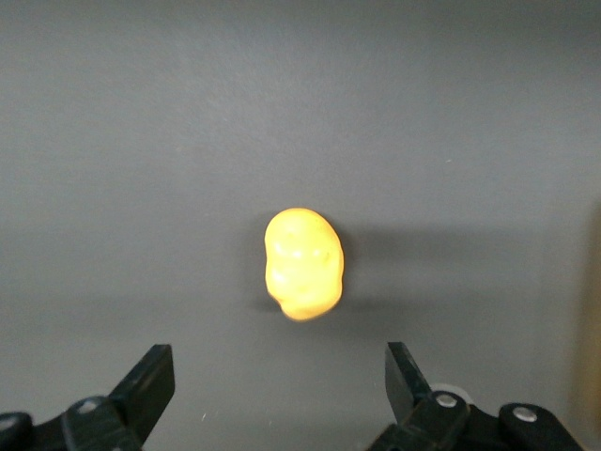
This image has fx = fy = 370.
<question>Guess how far the potato near (302, 264) is from the lens. A rough figure will do.</question>
<answer>~0.28m</answer>
<question>Give me the range from the camera to the surface at (393, 292). A rough figure will do.</question>
<answer>~0.33m</answer>
<question>Determine whether the surface at (188, 251) is located at a distance greater than 0.47m from the camera.</question>
<answer>No</answer>
<question>Tell me the depth offset from the surface at (403, 384) to the surface at (475, 31). A rough figure will do.</question>
<answer>~0.17m</answer>
<question>I'd like the distance from the camera to the surface at (114, 321). A rough figure will do.</question>
<answer>~0.34m</answer>
